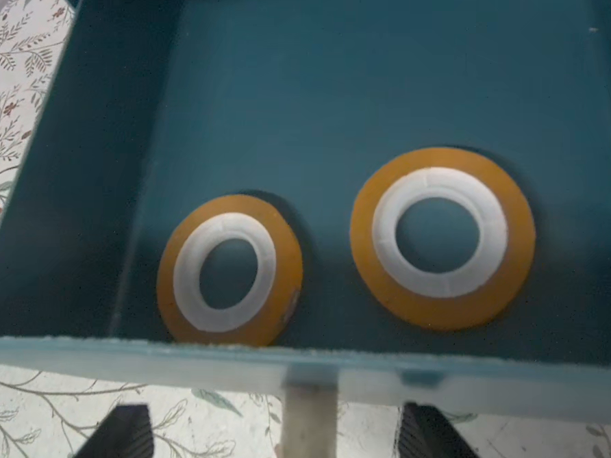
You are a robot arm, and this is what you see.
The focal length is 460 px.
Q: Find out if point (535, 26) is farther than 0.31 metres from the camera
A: No.
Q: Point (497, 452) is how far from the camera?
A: 19.8 centimetres.
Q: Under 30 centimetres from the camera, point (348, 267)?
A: Yes.
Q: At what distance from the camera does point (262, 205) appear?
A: 15.9 centimetres.
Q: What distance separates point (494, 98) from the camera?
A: 14.1 centimetres.
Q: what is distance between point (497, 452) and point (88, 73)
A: 20.7 centimetres.
